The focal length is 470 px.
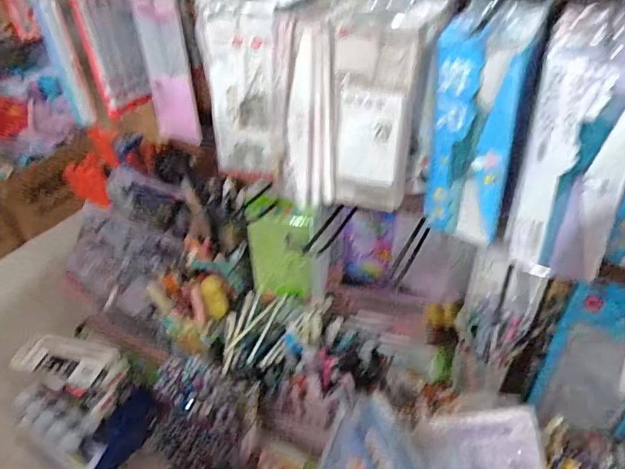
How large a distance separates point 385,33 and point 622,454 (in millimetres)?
545

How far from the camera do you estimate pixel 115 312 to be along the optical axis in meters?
0.931

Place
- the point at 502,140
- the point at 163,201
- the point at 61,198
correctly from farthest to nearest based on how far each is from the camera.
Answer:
the point at 61,198 → the point at 163,201 → the point at 502,140

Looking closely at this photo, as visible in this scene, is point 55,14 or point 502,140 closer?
point 502,140

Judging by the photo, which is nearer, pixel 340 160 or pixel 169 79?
pixel 340 160

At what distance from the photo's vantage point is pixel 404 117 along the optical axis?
1.614 feet

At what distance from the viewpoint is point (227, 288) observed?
766 mm

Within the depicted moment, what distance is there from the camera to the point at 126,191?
903 millimetres

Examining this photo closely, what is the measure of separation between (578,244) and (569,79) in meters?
0.158

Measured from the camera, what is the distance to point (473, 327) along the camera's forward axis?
700 mm

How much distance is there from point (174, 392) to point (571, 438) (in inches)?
20.68

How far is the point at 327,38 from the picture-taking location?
46.4 centimetres

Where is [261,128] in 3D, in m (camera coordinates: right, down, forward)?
(-0.064, -0.134, 0.589)

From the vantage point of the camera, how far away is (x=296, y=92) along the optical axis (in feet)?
1.589

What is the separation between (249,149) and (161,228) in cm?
33.0

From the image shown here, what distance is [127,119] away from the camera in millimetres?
823

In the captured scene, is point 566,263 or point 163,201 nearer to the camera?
point 566,263

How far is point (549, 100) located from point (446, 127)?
10.0 centimetres

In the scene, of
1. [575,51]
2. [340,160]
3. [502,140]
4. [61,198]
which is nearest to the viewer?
[575,51]

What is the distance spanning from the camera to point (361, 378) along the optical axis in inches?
26.06

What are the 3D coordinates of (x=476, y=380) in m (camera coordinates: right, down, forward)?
(0.249, 0.222, 0.715)

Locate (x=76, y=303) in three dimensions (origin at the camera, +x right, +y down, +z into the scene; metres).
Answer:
(-0.539, 0.156, 1.080)

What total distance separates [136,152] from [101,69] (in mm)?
201
